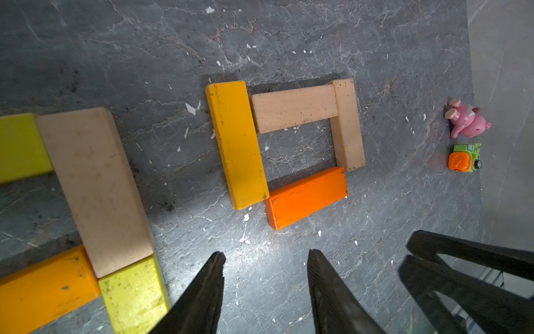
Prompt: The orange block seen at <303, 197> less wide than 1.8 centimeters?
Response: No.

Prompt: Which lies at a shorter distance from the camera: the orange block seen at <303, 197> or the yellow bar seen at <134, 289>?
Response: The yellow bar.

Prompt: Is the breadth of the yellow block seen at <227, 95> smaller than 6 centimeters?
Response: Yes.

